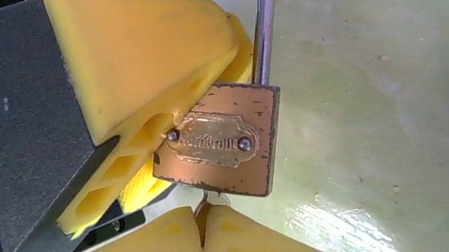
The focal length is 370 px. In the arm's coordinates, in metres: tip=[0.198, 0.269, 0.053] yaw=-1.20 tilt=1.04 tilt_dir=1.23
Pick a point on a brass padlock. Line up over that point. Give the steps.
Brass padlock: at (216, 140)
Where the gripper would land: (301, 207)
Gap right in the picture ≈ 0.011 m (measured in the arm's xy plane; from this camera angle, the point appears left of the landing spot)
Gap up in the picture ≈ 0.021 m
Picture right, in the arm's axes = (cos(yaw), sin(yaw)) = (cos(-1.20), sin(-1.20)) = (0.362, -0.932)
Picture up, in the arm's axes = (-sin(yaw), cos(yaw)) = (0.932, 0.362)
Move = gap right * picture right + gap up * picture up = 0.011 * (0.362, -0.932) + 0.021 * (0.932, 0.362) = (0.024, -0.003) m
Target = tip + move = (0.198, 0.269) + (0.024, -0.003) = (0.222, 0.266) m
Length of the move = sqrt(0.024^2 + (-0.003)^2) = 0.024 m
Lined up already (within 0.02 m)? 0.024 >= 0.02, so no
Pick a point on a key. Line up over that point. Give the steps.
Key: at (209, 204)
Where the gripper would land: (301, 207)
Gap right in the picture ≈ 0.003 m
Gap up in the picture ≈ 0.006 m
Picture right, in the arm's axes = (cos(yaw), sin(yaw)) = (cos(-1.20), sin(-1.20)) = (0.362, -0.932)
Picture up, in the arm's axes = (-sin(yaw), cos(yaw)) = (0.932, 0.362)
Move = gap right * picture right + gap up * picture up = 0.003 * (0.362, -0.932) + 0.006 * (0.932, 0.362) = (0.007, -0.001) m
Target = tip + move = (0.198, 0.269) + (0.007, -0.001) = (0.205, 0.268) m
Length of the move = sqrt(0.007^2 + (-0.001)^2) = 0.007 m
Lined up already (within 0.02 m)? 0.007 < 0.02, so yes
